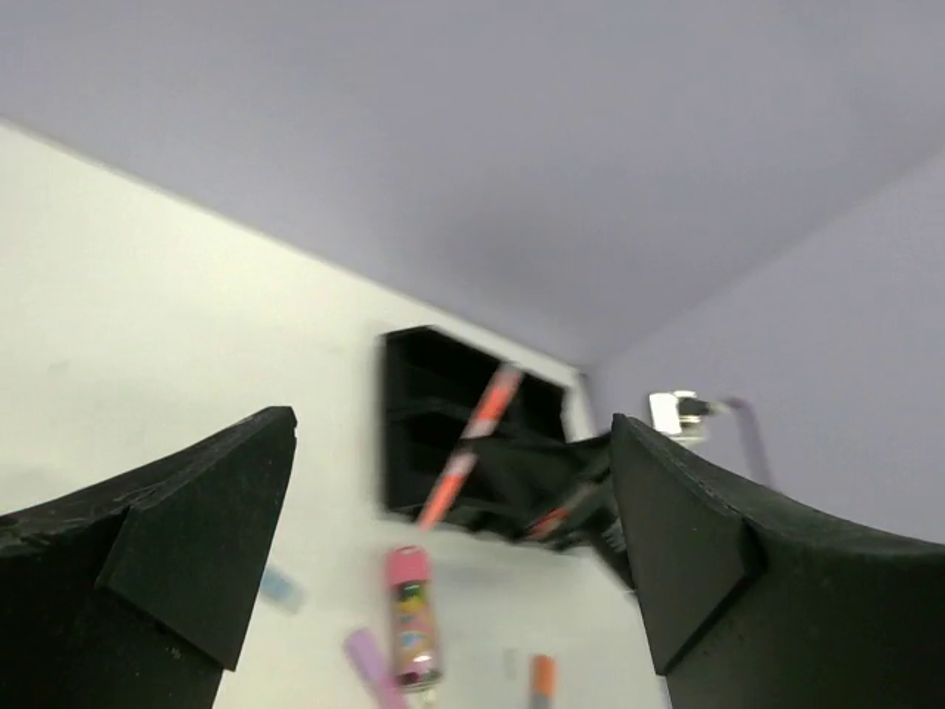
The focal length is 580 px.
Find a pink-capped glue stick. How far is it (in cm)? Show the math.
Location: (418, 671)
Endpoints: (392, 627), (435, 625)
Size in pixels = sqrt((435 - 392)^2 + (627 - 625)^2) = 43 px
Real size ≈ 4.2 cm
Distance from the camera = focal length * real size / size in pixels = 580 * 4.2 / 43 = 56.7 cm
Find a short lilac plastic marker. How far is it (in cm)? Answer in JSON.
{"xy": [362, 649], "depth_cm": 53.5}
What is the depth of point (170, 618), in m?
0.091
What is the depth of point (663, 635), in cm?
10.6
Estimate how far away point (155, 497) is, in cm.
8.7
